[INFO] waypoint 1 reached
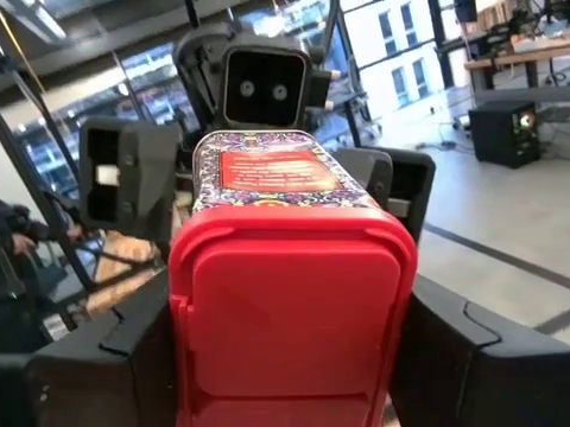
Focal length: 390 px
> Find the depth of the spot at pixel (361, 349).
0.08m
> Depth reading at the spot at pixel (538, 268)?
2.18m
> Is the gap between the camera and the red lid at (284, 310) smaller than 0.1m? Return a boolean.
true
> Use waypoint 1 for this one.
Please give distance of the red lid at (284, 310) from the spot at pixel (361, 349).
0.02m
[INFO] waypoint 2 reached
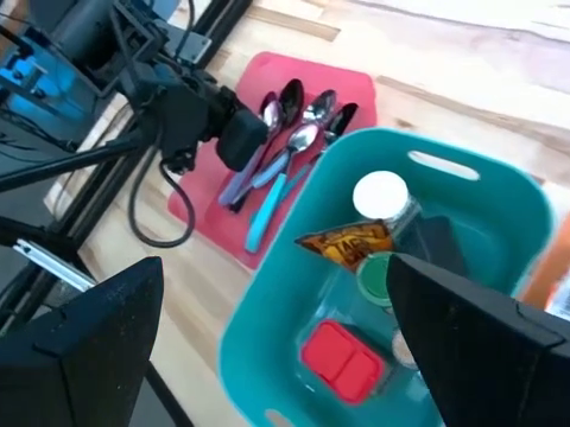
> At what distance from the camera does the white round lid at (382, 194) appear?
0.34m
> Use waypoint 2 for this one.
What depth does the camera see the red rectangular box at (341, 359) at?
0.34m
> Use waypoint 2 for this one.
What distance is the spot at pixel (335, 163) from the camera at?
0.38m
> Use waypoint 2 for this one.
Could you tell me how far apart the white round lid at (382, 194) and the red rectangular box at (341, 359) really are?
0.15m
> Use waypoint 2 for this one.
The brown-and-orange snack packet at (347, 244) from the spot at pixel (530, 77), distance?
0.27m
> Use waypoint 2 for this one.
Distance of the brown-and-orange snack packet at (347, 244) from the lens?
0.37m
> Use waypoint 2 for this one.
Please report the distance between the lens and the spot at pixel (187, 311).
0.52m
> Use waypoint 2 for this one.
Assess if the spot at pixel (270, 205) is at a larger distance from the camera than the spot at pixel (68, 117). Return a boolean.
false
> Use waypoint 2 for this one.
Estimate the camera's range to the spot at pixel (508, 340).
0.07m
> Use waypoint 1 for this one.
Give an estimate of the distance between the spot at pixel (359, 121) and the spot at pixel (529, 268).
2.75m
